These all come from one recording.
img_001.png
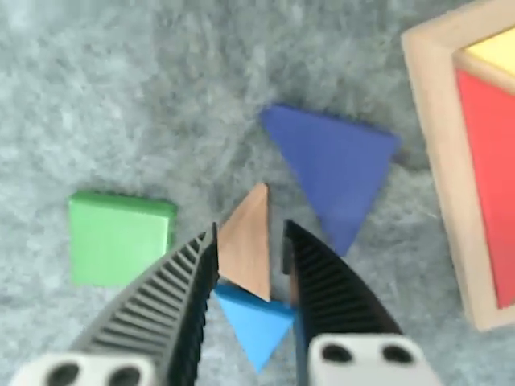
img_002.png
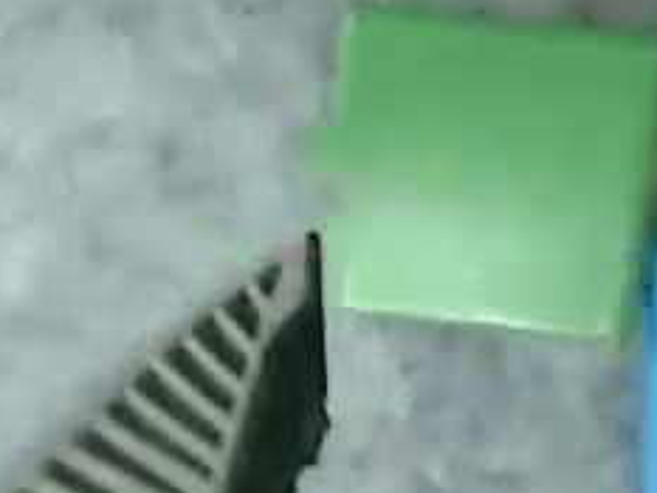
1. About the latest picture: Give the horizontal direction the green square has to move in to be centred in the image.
left
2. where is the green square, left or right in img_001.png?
left
